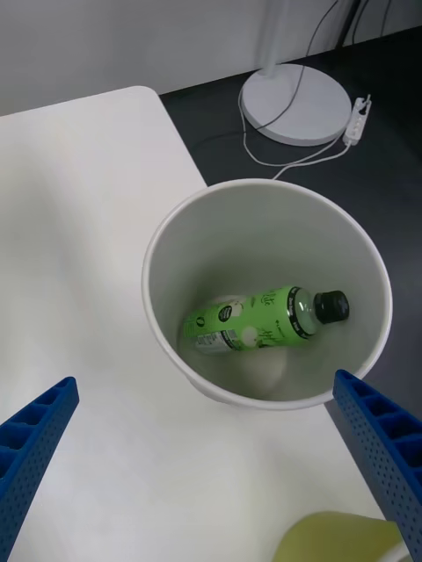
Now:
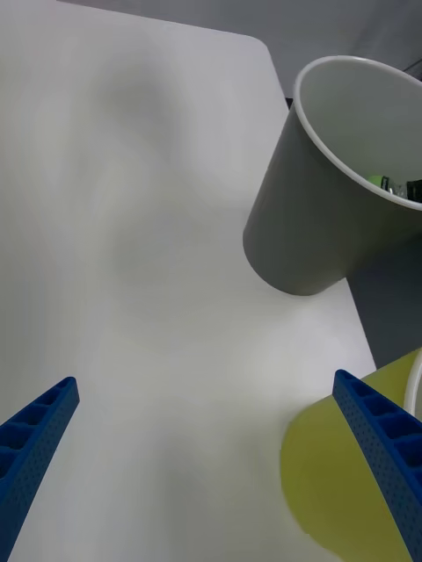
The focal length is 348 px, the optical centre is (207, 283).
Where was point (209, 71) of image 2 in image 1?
[98, 153]
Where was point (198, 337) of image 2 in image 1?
[156, 494]
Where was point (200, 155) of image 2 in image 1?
[111, 269]
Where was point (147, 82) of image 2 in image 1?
[34, 198]
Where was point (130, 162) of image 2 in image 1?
[39, 309]
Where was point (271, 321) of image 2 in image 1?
[227, 444]
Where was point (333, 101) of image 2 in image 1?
[207, 225]
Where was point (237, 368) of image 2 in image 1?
[204, 514]
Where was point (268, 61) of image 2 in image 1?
[159, 111]
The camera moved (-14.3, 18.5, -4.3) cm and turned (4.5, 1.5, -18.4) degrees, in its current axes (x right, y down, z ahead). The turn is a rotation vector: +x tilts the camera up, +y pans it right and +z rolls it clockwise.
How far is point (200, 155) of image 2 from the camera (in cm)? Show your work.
Same point in image 1: (111, 269)
Lens distortion: small
Corrected for the turn = (111, 269) rotated by (-4.5, -1.5, 18.4) degrees = (107, 265)
Shift in y = 265 - 155 = 110 px
Pixels from centre = 265 - 283 = -18 px
Depth = (focal length * move down - pixels from centre * move ahead) / shift = (348 * 18.5 - (-18) * (-4.3)) / 110 = (6438 - 77.4) / 110 = 6360.6 / 110 = 57.8 cm
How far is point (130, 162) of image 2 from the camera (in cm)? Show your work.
Same point in image 1: (39, 309)
Lens distortion: small
Corrected for the turn = (39, 309) rotated by (-4.5, -1.5, 18.4) degrees = (23, 280)
Shift in y = 280 - 162 = 118 px
Pixels from centre = 280 - 283 = -3 px
Depth = (focal length * move down - pixels from centre * move ahead) / shift = (348 * 18.5 - (-3) * (-4.3)) / 118 = (6438 - 12.9) / 118 = 6425.1 / 118 = 54.5 cm
